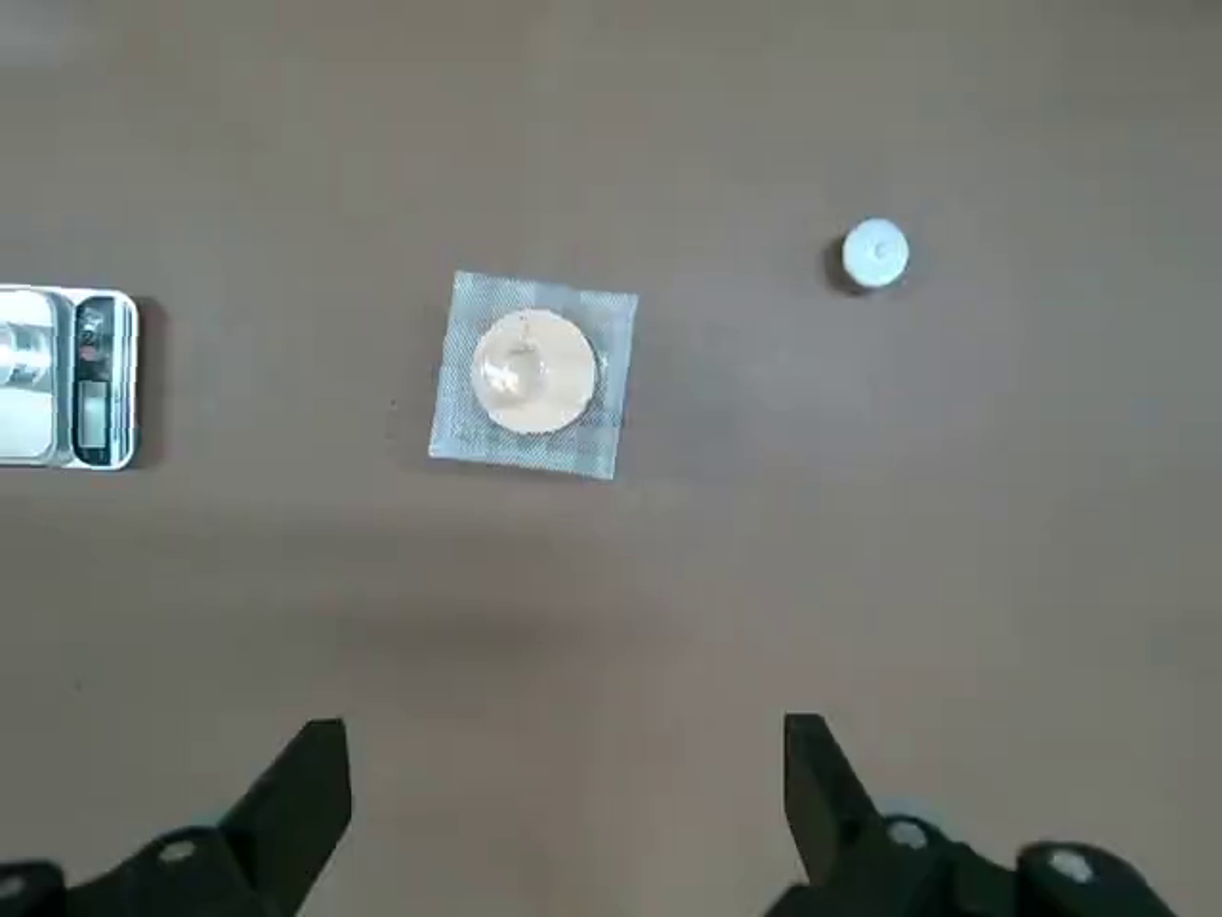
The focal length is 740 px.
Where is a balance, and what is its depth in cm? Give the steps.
Location: (71, 375)
Edges: (67, 466), (70, 288)
Span in the image = √((70 - 67)² + (466 - 288)²) = 178 px
Real span ≈ 14.8 cm
Depth = focal length × real span / span in the image = 740 × 14.8 / 178 = 61.5 cm
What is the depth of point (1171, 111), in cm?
60.8
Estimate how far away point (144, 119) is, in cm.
62.2
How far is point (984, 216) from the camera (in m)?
0.615
